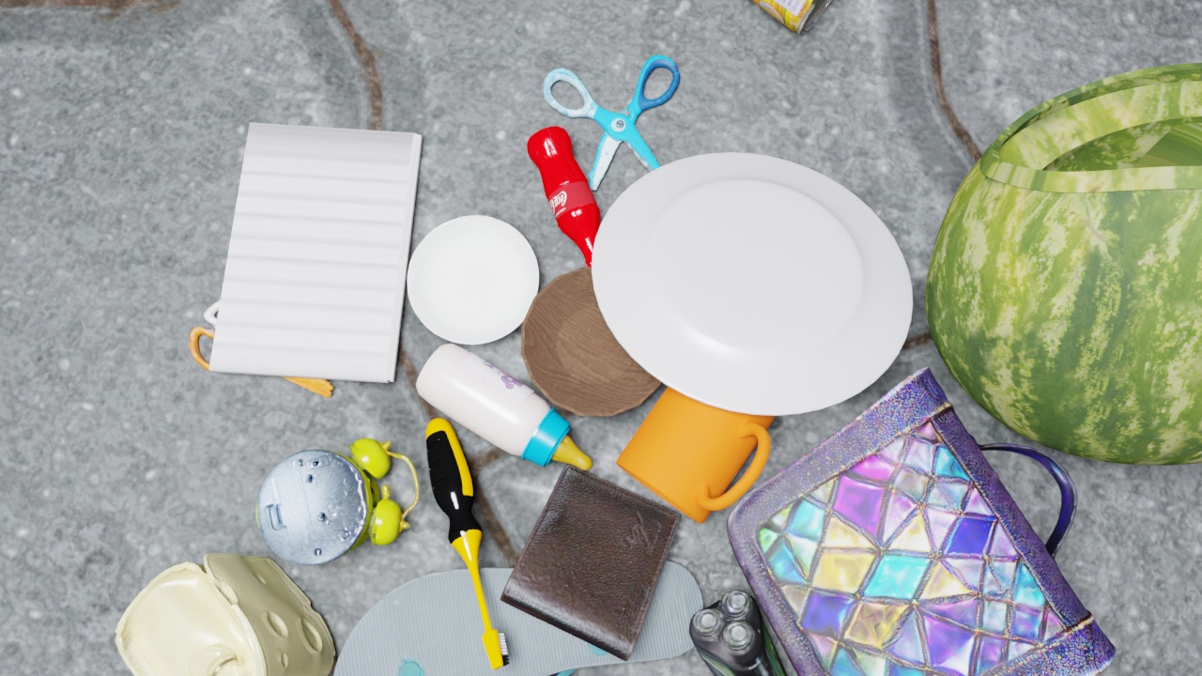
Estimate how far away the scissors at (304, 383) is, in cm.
68.6
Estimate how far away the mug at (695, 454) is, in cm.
62.1
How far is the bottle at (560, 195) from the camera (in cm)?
69.1
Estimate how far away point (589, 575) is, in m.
0.609
